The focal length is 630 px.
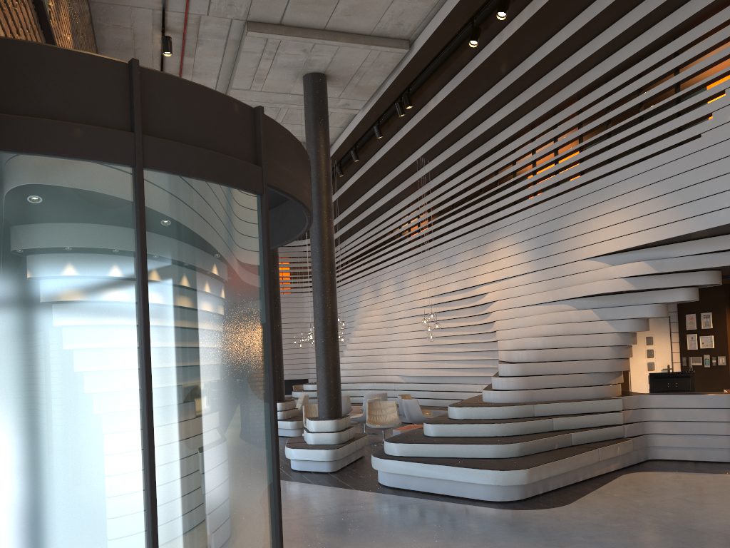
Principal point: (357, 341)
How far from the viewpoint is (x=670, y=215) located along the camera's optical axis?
7.51 metres

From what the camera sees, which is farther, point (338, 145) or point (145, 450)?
point (338, 145)

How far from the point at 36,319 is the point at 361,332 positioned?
50.8 feet

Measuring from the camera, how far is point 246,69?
9.42 m

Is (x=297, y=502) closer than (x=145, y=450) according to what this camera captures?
No

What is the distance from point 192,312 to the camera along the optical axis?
2.44 metres

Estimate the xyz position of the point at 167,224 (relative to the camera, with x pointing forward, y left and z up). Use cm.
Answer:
(238, 72, 44)

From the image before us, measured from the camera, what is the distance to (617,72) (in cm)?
831

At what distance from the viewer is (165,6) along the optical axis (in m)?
7.90

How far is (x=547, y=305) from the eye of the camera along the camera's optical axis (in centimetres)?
986

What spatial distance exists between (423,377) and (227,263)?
41.9 feet

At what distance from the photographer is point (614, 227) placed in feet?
27.6

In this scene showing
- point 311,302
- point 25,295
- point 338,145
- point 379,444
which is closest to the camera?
point 25,295

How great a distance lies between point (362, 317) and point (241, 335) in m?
15.7

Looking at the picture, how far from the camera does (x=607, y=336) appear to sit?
872 centimetres

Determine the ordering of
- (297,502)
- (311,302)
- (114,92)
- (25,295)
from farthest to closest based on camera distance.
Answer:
(311,302) → (297,502) → (114,92) → (25,295)

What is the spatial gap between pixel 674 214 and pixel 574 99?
2714 millimetres

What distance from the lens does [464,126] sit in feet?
36.4

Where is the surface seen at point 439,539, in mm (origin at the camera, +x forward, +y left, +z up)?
(5556, -723, -1740)

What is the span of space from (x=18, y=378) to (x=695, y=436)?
8.68 metres

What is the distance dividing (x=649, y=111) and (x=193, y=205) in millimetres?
7228

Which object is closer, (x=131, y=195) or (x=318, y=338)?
(x=131, y=195)

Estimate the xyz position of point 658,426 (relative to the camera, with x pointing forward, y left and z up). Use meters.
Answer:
(8.73, -4.18, -1.17)
